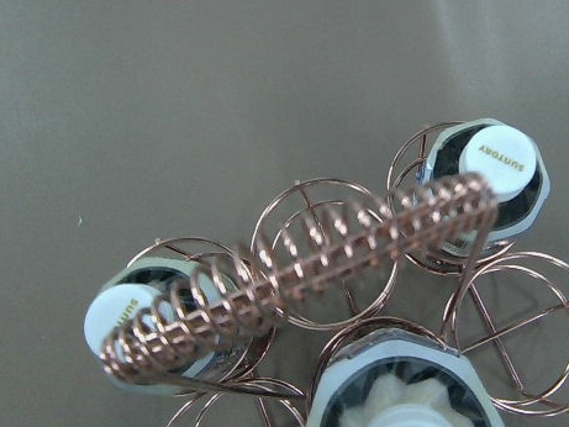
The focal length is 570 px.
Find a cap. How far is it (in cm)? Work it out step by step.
Position in the image: (499, 152)
Opposite edges: (473, 137), (528, 180)
Apparent size = √((528 - 473)² + (180 - 137)²) = 70 px
Physical size ≈ 3.3 cm
Distance from the camera = focal length × physical size / apparent size = 570 × 3.3 / 70 = 26.9 cm
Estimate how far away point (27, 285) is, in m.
0.439
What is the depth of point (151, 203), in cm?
45.7
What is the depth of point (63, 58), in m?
0.494
